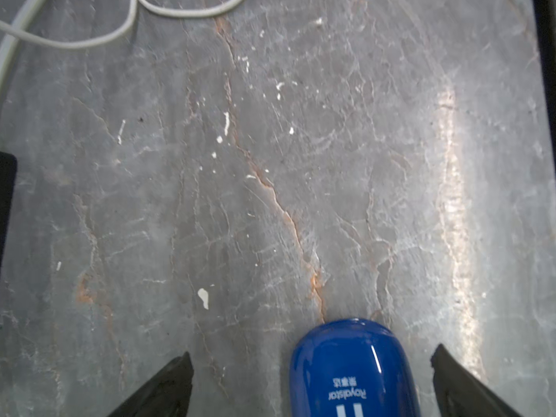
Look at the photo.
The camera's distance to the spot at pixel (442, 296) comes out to 119 mm.
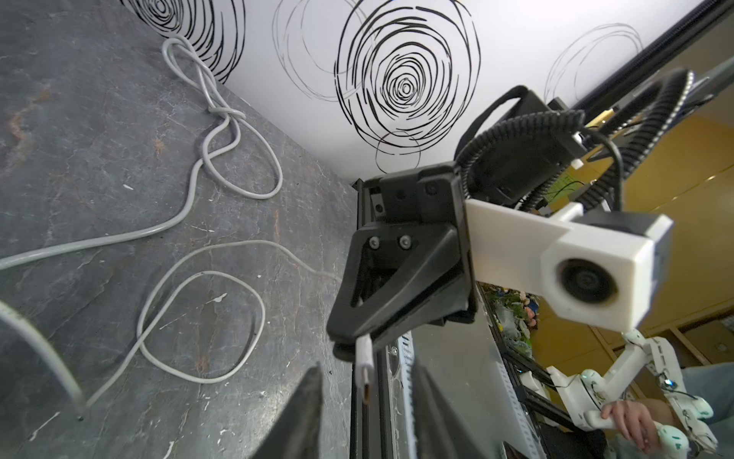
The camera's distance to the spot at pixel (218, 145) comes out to 411 mm.
